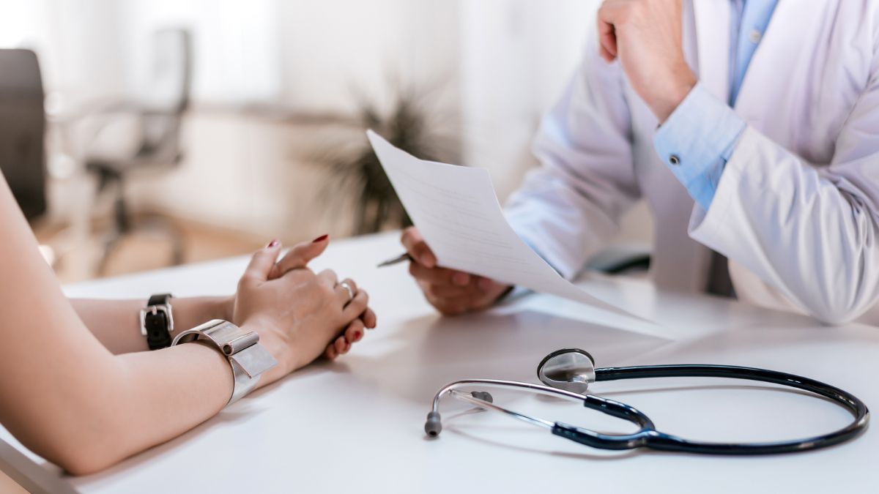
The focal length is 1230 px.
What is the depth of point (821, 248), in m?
1.184
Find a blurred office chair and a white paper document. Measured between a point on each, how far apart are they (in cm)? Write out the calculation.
Blurred office chair: at (149, 138), depth ~ 410.2 cm
White paper document: at (469, 225), depth ~ 112.0 cm
Gap across the image ~ 105.5 cm
Depth gap = 410.2 - 112.0 = 298.2 cm
Distance = sqrt(gap across the image**2 + depth gap**2) = sqrt(105.5**2 + 298.2**2) = 316.3 cm
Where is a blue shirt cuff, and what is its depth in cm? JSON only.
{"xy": [699, 143], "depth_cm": 120.2}
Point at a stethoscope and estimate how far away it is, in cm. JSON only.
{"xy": [583, 372], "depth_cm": 103.0}
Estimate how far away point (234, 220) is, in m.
4.532
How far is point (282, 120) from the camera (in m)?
4.337
